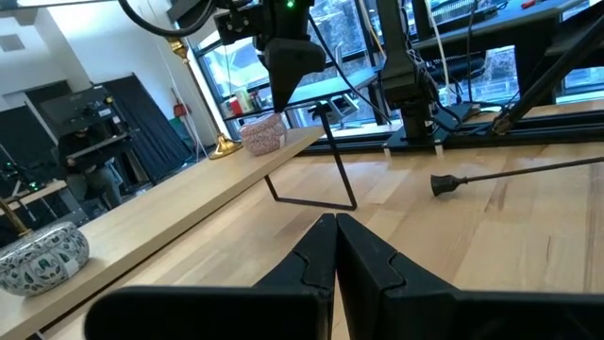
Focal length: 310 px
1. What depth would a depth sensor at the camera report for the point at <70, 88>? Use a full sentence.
The z-distance from the camera to the point at <70, 88> is 444.2 centimetres.
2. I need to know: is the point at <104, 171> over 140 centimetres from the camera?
yes
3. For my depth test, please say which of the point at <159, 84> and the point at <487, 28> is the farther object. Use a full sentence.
Comparing the point at <487, 28> and the point at <159, 84>, the more distant object is the point at <159, 84>.
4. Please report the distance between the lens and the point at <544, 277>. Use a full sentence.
From the look of it, the point at <544, 277> is 27.3 centimetres from the camera.
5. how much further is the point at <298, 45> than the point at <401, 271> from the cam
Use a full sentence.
The distance from the camera to the point at <298, 45> exceeds that to the point at <401, 271> by 26.1 centimetres.
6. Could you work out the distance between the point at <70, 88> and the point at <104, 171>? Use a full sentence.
A string stretched from the point at <70, 88> to the point at <104, 171> would measure 217.9 centimetres.
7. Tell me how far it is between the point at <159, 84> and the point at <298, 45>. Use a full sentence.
The estimated distance from the point at <298, 45> to the point at <159, 84> is 532.2 centimetres.
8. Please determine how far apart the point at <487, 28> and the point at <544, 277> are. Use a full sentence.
The distance separating the point at <487, 28> and the point at <544, 277> is roughly 73.5 centimetres.
